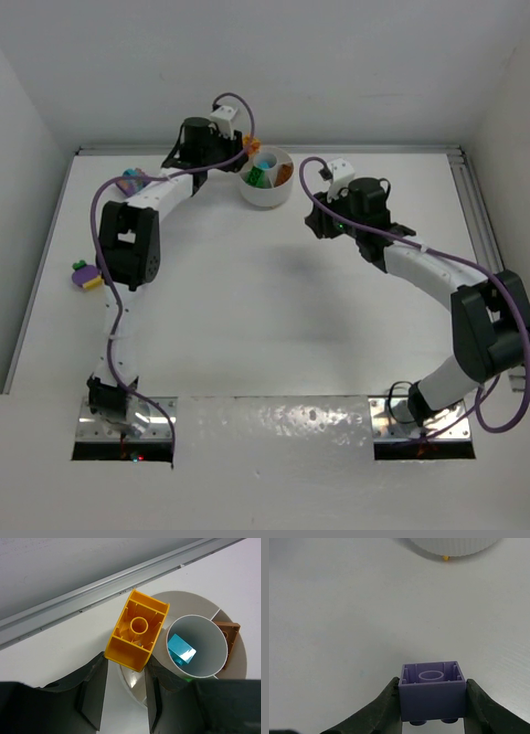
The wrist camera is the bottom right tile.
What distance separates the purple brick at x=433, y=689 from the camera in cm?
The range from the camera to the purple brick at x=433, y=689 is 12.4 centimeters.
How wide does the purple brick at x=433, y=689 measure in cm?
The physical width of the purple brick at x=433, y=689 comes out to 3.2 centimeters.
